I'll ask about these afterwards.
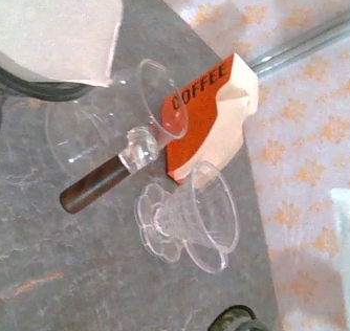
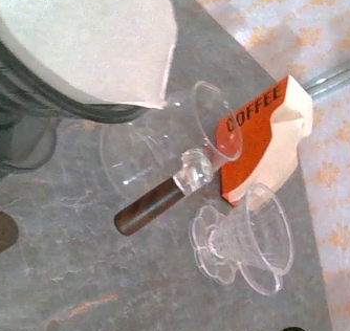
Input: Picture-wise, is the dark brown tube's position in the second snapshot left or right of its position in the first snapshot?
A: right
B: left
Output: A
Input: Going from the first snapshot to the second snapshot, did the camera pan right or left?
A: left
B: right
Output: A
